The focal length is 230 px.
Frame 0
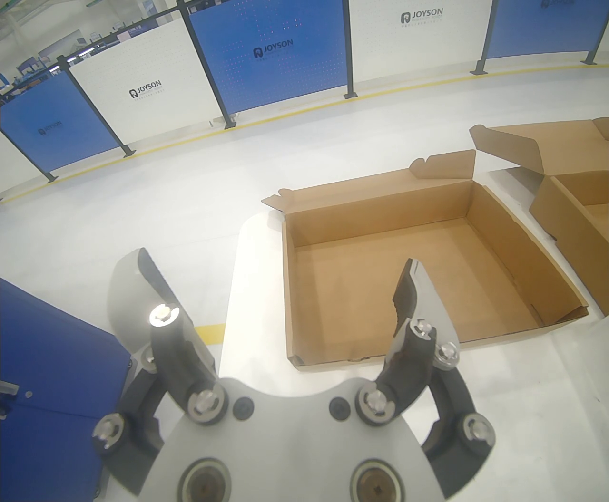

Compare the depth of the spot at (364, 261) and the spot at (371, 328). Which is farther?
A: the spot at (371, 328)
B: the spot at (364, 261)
B: the spot at (364, 261)
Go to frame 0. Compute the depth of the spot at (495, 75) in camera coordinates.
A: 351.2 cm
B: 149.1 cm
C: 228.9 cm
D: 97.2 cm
C: 228.9 cm
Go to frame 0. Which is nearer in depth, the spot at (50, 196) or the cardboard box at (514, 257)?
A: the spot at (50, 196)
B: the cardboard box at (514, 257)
B: the cardboard box at (514, 257)
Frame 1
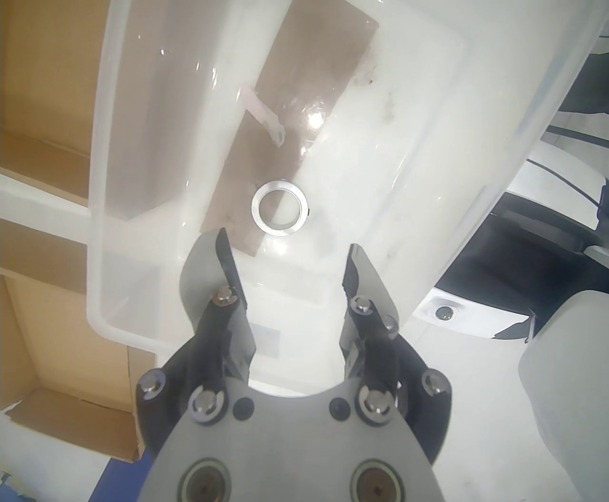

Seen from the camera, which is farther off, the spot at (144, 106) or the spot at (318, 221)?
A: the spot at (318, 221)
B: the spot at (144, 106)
A: the spot at (318, 221)
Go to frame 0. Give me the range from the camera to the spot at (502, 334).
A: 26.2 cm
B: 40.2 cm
A: 26.2 cm
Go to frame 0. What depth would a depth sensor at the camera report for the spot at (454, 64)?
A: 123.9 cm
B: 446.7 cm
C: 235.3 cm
C: 235.3 cm
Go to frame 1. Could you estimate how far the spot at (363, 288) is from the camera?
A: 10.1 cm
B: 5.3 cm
A: 10.1 cm
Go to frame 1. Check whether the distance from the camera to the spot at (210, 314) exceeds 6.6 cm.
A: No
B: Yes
B: Yes
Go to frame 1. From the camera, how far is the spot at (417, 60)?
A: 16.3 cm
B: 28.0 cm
A: 16.3 cm
